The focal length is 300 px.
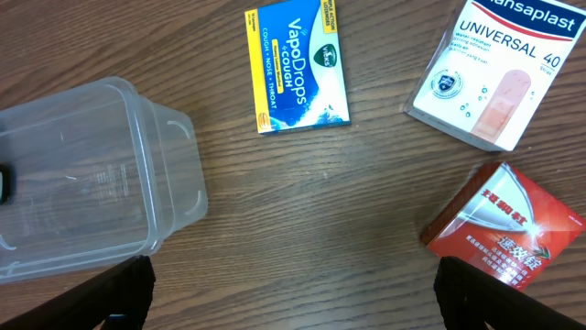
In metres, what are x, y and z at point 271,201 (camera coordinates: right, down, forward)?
(-0.018, 0.036, 0.289)

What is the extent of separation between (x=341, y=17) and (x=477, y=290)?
25.9 cm

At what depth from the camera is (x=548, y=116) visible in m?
0.238

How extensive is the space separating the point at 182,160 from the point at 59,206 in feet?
0.656

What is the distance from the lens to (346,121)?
0.823 feet

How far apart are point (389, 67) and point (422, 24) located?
0.046 metres

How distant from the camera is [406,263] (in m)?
0.262

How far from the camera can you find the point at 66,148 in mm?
340

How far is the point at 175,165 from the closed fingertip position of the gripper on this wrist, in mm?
182

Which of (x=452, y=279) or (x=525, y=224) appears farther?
(x=525, y=224)

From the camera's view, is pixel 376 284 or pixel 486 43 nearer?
pixel 486 43

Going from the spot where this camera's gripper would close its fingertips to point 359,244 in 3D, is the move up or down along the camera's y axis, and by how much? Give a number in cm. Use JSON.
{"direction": "down", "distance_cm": 3.9}

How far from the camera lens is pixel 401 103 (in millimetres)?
263

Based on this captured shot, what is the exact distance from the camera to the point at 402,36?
0.262 metres

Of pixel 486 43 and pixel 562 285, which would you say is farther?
pixel 562 285

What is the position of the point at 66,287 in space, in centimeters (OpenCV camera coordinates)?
(-26.1, 14.4, 34.2)

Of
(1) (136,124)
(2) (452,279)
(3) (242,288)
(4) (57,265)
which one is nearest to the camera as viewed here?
(2) (452,279)

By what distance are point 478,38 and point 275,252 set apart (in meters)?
0.245

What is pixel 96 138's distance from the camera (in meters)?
0.331

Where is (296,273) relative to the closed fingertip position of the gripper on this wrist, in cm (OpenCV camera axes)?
(0.6, 7.0, 18.9)

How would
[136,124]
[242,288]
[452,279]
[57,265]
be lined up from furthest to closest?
[242,288] > [57,265] > [136,124] > [452,279]

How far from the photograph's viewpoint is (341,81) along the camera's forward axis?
9.72 inches

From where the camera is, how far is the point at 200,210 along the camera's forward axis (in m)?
0.281

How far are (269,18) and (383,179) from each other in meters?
0.174

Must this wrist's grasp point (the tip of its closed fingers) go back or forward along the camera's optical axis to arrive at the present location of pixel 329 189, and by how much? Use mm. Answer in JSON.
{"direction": "forward", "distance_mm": 182}

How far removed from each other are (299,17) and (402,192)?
0.175 meters

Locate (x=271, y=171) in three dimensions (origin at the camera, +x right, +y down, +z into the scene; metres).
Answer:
(-0.018, 0.008, 0.288)
